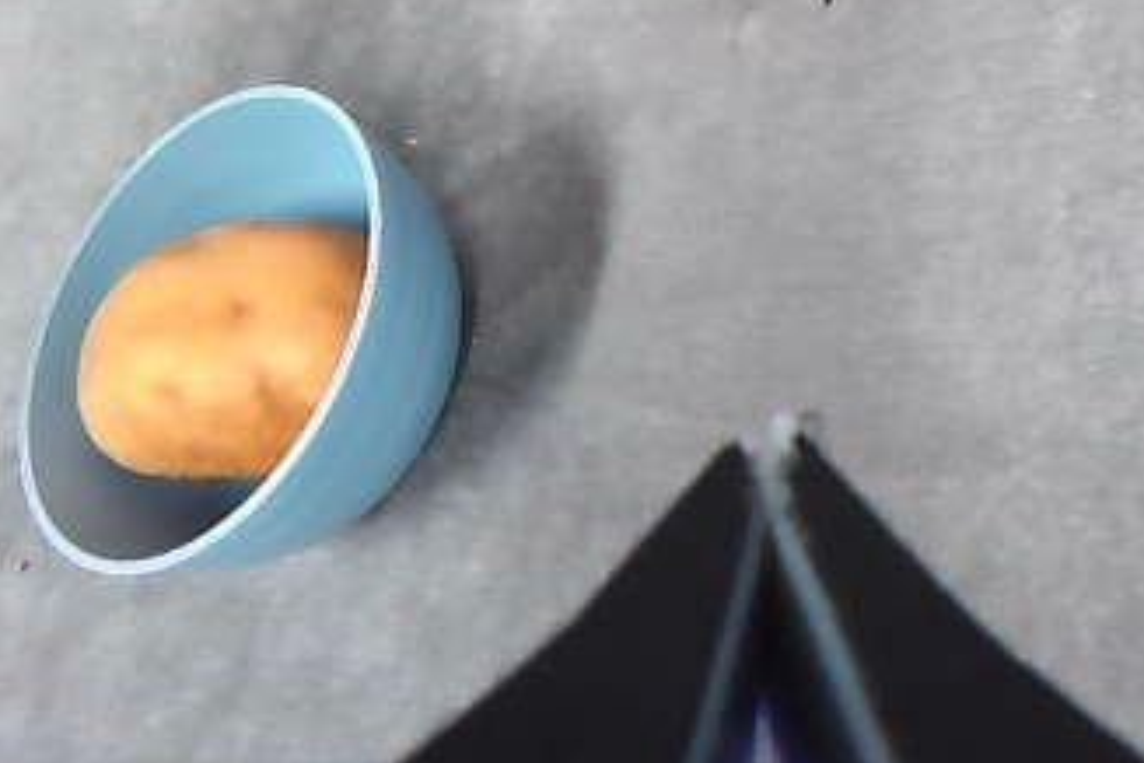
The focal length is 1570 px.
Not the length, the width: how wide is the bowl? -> About 0.117m.
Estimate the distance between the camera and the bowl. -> About 0.352m.
